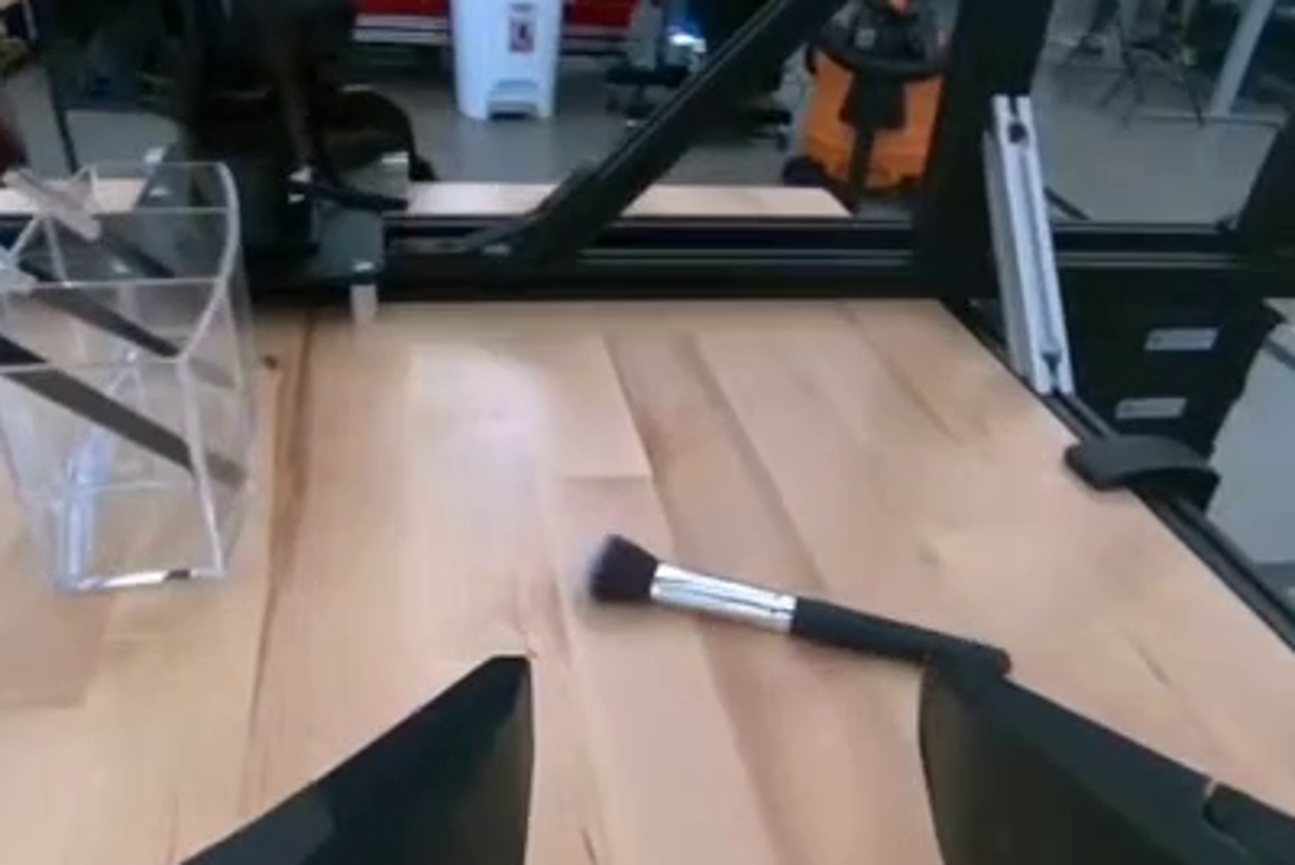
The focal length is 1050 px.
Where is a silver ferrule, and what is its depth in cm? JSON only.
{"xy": [681, 588], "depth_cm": 34.2}
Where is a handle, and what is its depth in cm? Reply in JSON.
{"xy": [833, 626], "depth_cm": 33.2}
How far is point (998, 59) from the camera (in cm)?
50.8
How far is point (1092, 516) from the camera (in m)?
0.412
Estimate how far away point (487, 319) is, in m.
0.515
